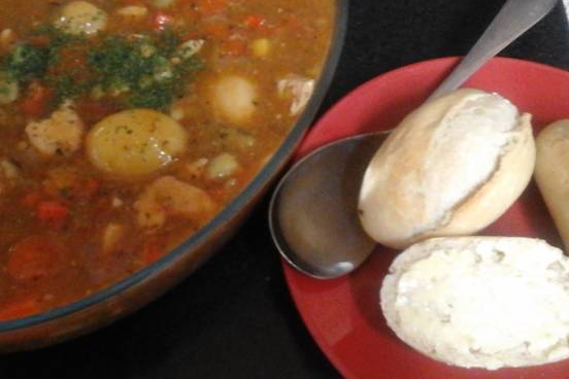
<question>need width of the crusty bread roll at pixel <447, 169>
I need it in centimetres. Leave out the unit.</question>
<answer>7</answer>
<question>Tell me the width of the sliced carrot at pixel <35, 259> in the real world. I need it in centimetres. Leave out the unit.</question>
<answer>3</answer>
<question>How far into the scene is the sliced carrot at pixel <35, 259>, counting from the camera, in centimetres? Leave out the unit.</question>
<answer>60</answer>
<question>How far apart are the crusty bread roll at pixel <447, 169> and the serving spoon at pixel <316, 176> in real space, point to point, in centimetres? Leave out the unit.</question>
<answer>8</answer>
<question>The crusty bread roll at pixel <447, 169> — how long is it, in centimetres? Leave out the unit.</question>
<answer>10</answer>
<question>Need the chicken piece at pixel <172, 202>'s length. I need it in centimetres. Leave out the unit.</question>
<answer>4</answer>
